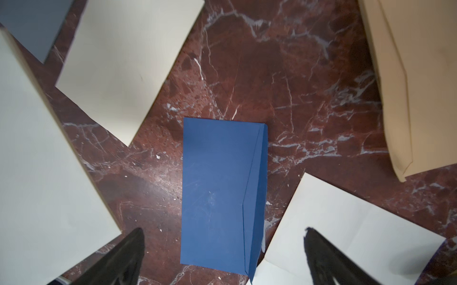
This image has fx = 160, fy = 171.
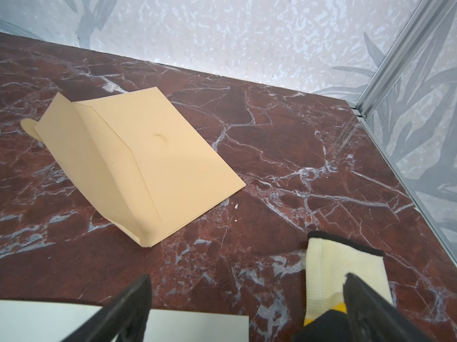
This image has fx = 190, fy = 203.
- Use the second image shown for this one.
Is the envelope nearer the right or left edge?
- left
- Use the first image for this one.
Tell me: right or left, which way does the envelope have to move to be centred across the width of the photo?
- left
